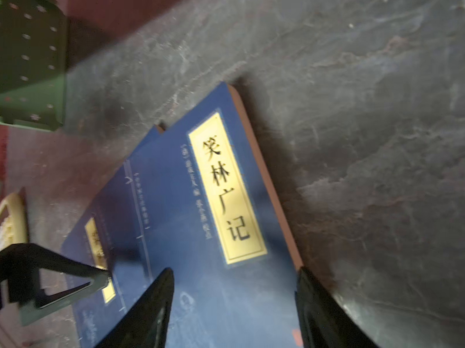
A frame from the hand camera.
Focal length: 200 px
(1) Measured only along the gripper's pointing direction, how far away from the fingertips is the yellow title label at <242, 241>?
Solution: Roughly 29mm
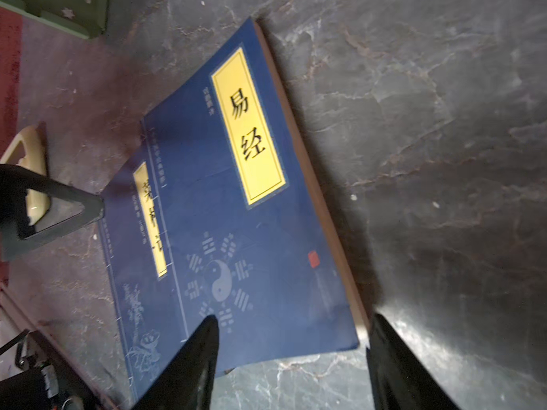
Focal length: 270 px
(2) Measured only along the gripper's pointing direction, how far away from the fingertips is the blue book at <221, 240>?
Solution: Roughly 78mm
